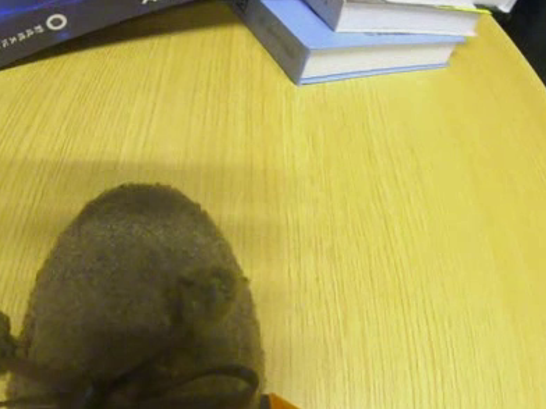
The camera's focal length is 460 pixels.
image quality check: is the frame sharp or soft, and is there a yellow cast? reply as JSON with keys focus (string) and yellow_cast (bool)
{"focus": "soft", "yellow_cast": true}
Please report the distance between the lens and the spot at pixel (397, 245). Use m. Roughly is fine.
0.24
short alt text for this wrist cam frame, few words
Fuzzy brown object and books on wooden tabletop
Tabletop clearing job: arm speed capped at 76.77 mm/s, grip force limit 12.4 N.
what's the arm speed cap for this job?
The arm speed is capped at 76.77 mm/s.
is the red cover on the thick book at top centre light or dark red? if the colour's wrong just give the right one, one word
Blue
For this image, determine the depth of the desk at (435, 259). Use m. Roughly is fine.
0.24
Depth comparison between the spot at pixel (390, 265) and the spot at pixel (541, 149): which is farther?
spot at pixel (541, 149)
